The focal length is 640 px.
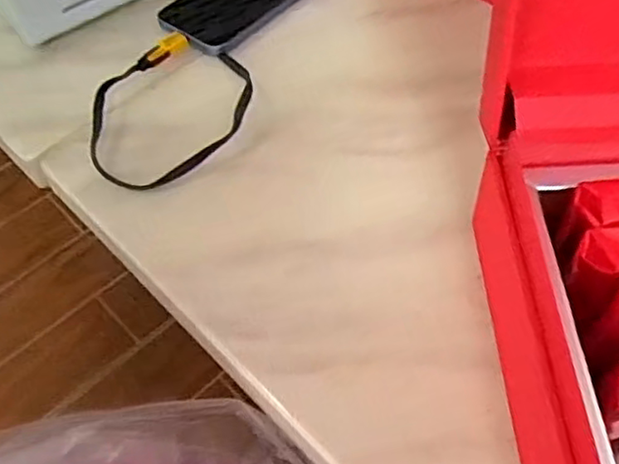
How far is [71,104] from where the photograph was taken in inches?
18.72

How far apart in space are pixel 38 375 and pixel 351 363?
111.9 centimetres

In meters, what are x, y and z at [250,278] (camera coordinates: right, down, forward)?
(-0.034, 0.027, 0.364)

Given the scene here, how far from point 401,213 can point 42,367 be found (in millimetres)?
1110

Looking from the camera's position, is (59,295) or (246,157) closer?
(246,157)

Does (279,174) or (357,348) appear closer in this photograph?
(357,348)

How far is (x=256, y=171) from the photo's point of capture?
418 millimetres

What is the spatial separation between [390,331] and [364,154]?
0.127 m

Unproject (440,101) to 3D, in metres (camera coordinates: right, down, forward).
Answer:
(0.086, -0.086, 0.422)

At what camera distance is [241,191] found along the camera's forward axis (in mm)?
407

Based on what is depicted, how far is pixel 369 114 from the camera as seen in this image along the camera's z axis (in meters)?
0.435

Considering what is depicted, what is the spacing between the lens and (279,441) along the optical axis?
344 millimetres

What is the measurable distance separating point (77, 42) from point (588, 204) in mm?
408

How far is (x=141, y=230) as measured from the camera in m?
0.385

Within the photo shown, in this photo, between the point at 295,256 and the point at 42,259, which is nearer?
the point at 295,256

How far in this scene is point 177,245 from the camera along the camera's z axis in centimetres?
37.7

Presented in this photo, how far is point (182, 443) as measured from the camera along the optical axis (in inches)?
13.26

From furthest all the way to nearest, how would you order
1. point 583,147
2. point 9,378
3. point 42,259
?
1. point 42,259
2. point 9,378
3. point 583,147

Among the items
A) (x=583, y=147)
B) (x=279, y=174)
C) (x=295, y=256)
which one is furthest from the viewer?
(x=279, y=174)

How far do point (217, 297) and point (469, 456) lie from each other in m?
0.153

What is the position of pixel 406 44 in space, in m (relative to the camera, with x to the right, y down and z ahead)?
(0.069, -0.135, 0.461)

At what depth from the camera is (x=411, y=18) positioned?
1.571 feet

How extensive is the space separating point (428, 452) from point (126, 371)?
787 mm
